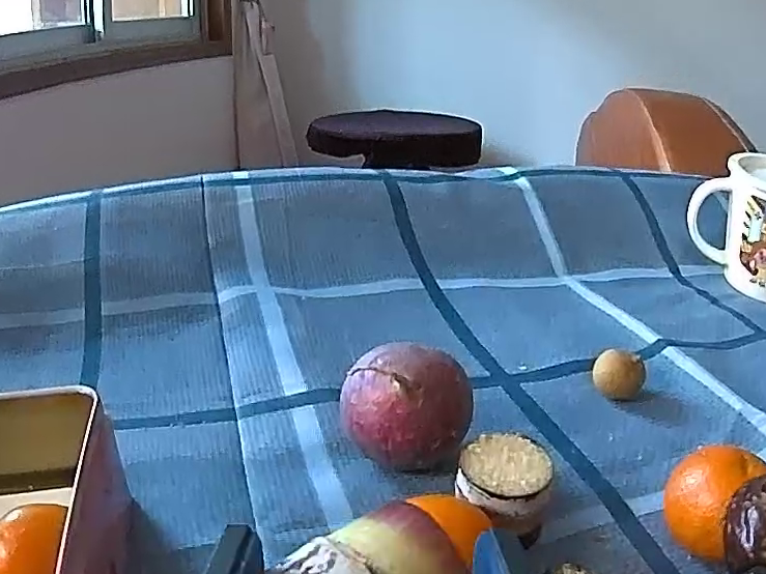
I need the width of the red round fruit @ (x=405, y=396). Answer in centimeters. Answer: 5.0 centimeters or so.
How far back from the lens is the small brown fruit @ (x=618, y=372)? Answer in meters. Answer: Close to 0.292 meters.
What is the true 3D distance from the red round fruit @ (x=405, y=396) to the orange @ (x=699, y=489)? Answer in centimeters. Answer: 11.2 centimeters
